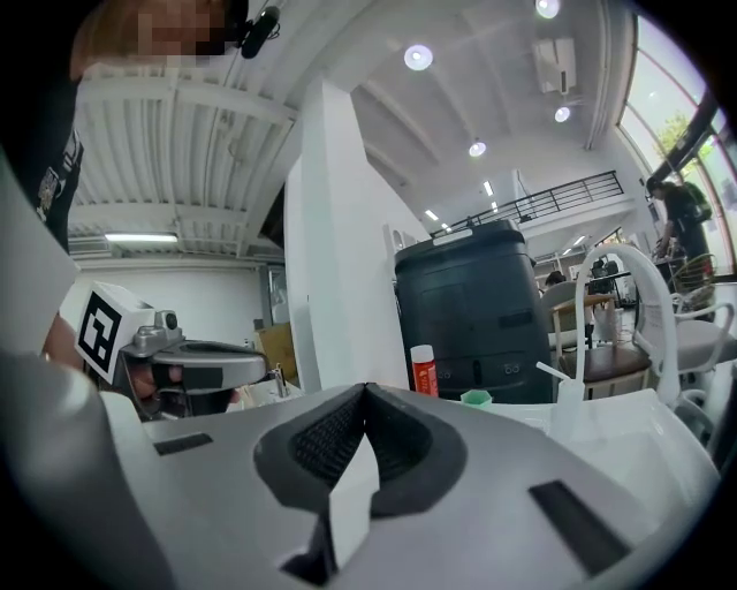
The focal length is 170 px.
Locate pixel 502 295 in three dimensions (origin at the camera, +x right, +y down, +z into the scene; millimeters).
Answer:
(434, -3, 483)

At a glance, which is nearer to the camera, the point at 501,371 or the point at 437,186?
the point at 501,371

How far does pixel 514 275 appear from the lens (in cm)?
47.2

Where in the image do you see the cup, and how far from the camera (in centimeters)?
(475, 398), 34.0 centimeters

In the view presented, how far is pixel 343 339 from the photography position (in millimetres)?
467

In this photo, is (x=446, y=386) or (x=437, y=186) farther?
(x=437, y=186)

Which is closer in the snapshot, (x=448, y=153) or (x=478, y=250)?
(x=478, y=250)

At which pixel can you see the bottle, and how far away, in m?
(425, 370), 0.414 m

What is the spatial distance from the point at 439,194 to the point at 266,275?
18.697 feet

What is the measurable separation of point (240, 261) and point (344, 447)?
385.9 cm

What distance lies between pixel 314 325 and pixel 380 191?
2.414 meters

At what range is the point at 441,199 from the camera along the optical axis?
17.298ft

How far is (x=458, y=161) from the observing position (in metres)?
3.941

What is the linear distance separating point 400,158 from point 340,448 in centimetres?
554.8

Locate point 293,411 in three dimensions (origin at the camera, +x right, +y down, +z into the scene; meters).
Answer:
(-0.032, 0.049, 0.063)

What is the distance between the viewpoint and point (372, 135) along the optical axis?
3271 mm

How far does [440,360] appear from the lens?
57.6 cm

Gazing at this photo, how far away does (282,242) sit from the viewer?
8.599 feet

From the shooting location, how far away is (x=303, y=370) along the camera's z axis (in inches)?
48.12
